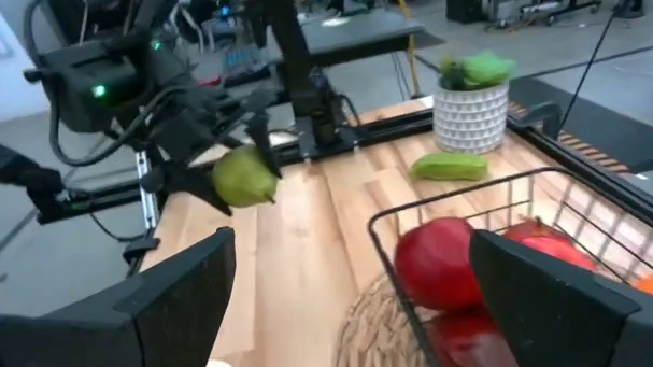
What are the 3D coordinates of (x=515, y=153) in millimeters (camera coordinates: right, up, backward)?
(342, 55, -633)

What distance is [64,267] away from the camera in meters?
1.839

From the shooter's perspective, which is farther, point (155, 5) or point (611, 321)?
point (155, 5)

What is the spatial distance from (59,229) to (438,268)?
101.40 inches

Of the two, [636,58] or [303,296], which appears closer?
[303,296]

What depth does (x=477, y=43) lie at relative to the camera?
3.782 metres

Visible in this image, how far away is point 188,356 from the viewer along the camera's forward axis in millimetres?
76

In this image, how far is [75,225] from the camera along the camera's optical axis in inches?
85.18

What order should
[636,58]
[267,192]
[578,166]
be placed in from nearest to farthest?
[267,192] → [578,166] → [636,58]

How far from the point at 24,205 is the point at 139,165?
2.600 m

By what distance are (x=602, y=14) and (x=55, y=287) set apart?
5313mm

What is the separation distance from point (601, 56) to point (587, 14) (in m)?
1.343

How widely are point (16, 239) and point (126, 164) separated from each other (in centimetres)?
86.0

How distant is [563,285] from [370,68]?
3.473 metres

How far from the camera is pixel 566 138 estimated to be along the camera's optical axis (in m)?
2.061

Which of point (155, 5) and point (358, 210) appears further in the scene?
point (358, 210)

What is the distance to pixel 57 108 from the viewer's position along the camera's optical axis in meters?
0.332

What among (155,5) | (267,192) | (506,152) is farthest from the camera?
(506,152)

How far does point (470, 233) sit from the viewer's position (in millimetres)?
296

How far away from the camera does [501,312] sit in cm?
9.2

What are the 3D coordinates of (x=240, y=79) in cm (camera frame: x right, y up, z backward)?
(-26.3, 31.9, -106.8)

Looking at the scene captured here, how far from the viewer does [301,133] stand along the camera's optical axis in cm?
80.2

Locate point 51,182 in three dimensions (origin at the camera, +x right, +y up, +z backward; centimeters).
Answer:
(-55.7, 0.2, -70.1)
